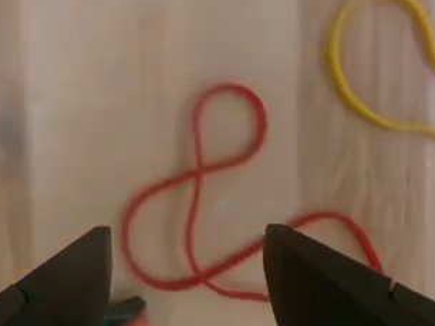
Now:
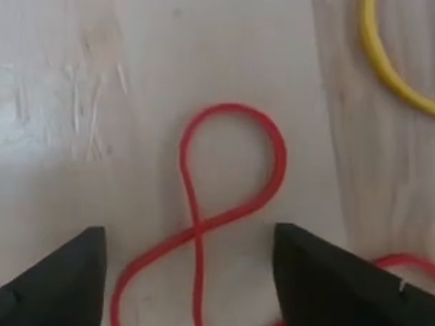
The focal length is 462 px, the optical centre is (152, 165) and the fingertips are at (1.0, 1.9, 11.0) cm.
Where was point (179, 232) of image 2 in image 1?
[184, 172]
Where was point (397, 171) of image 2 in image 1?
[339, 153]
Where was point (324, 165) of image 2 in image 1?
[291, 142]
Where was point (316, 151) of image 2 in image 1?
[286, 130]
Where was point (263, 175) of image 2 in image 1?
[249, 140]
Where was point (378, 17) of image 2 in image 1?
[341, 46]
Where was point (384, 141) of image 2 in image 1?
[332, 131]
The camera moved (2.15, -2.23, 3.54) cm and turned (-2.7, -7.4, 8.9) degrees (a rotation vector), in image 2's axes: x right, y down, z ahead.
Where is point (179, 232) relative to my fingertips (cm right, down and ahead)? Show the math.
In image 1: (184, 172)
Lens distortion: small
Corrected for the turn = (184, 172) rotated by (2.7, 7.4, -8.9) degrees = (244, 140)
Disparity in y = 140 − 232 = -92 px
Pixels from centre = 140 − 165 = -25 px
Depth = (focal length × move down − pixels from centre × move ahead) ÷ disparity = (462 × (-2.23) − (-25) × 3.54) ÷ (-92) = (-1030.26 − (-88.5)) ÷ (-92) = -941.76 ÷ (-92) = 10.2 cm
Right of the camera = (x − centre x) × depth ÷ focal length = (179 − 152) × 10.2 ÷ 462 = 0.6 cm
Down from the camera = (y − centre y) × depth ÷ focal length = (232 − 165) × 10.2 ÷ 462 = 1.5 cm
Offset = (right, down, depth) − fingertips = (0.6, 1.5, 10.2) − (1.0, 1.9, 11.0) = (-0.4, -0.4, -0.8) cm
If I closed now, would that point be between the fingertips? yes
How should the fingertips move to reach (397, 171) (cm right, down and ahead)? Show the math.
In image 1: (339, 153)
Lens distortion: small
Corrected for the turn = (339, 153) rotated by (2.7, 7.4, -8.9) degrees = (407, 94)
Disparity in y = 94 − 171 = -77 px
Pixels from centre = 94 − 165 = -71 px
Depth = (focal length × move down − pixels from centre × move ahead) ÷ disparity = (462 × (-2.23) − (-71) × 3.54) ÷ (-77) = (-1030.26 − (-251.34)) ÷ (-77) = -778.92 ÷ (-77) = 10.1 cm
Right of the camera = (x − centre x) × depth ÷ focal length = (397 − 152) × 10.1 ÷ 462 = 5.4 cm
Down from the camera = (y − centre y) × depth ÷ focal length = (171 − 165) × 10.1 ÷ 462 = 0.1 cm
Offset = (right, down, depth) − fingertips = (5.4, 0.1, 10.1) − (1.0, 1.9, 11.0) = (4.4, -1.8, -0.9) cm
If I closed now, would that point be between the fingertips? no
